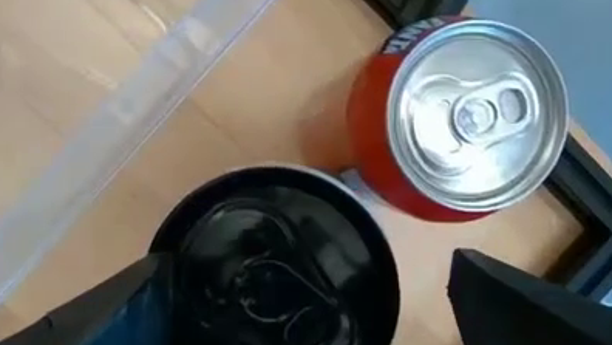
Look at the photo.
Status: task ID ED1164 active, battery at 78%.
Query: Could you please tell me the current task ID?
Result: ED1164
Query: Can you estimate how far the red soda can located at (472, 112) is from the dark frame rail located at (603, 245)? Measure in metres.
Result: It's about 0.177 m.
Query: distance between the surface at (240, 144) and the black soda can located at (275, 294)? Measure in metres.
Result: It's about 0.155 m.
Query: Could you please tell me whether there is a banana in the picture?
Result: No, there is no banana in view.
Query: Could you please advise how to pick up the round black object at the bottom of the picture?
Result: Please grip it gently and evenly around its sides so it doesn't dent or tip over.
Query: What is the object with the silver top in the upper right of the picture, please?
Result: A red soda can
